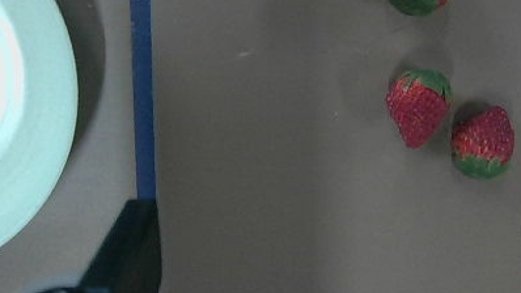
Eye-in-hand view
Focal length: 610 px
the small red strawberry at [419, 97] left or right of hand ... right
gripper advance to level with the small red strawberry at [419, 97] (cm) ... 14.2
